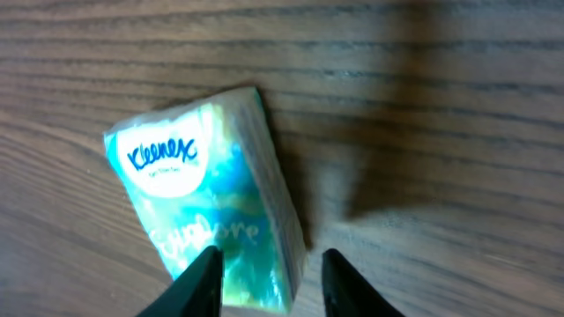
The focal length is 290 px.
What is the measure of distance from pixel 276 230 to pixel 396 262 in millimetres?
50

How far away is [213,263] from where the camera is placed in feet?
0.274

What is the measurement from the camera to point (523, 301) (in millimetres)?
96

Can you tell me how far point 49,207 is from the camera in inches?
6.82

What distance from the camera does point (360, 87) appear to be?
8.6 centimetres

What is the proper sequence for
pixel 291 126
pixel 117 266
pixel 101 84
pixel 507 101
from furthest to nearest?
pixel 117 266 > pixel 101 84 > pixel 291 126 > pixel 507 101

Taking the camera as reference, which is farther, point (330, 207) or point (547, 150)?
point (330, 207)

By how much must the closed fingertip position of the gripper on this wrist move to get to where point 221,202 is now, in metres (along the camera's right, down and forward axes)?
(-0.017, -0.021, -0.009)

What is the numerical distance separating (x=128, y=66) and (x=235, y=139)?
65 mm

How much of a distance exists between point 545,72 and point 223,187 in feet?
0.291

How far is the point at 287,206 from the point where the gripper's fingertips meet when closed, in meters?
0.019

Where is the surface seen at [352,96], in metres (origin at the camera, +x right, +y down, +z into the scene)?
(0.023, -0.019, 0.088)

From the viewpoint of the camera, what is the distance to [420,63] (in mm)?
79

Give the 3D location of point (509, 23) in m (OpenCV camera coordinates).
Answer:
(0.056, -0.033, 0.069)

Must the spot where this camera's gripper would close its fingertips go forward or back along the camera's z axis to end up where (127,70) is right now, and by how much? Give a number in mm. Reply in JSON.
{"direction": "forward", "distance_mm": 18}

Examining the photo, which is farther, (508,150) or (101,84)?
(101,84)

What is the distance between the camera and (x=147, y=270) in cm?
16.4

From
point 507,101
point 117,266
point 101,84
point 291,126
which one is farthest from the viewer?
point 117,266

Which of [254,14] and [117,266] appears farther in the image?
[117,266]

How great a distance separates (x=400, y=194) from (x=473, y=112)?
1.29 inches

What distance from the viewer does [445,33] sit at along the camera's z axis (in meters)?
0.074

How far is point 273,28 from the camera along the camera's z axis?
88mm

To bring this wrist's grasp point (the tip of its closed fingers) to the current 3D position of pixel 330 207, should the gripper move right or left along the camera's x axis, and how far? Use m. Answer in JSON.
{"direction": "right", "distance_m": 0.019}

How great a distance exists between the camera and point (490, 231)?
9.0cm

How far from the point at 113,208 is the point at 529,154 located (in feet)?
0.580

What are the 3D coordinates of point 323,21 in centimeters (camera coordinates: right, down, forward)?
(1.3, -3.9, 8.2)

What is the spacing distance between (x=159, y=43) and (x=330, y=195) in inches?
3.27
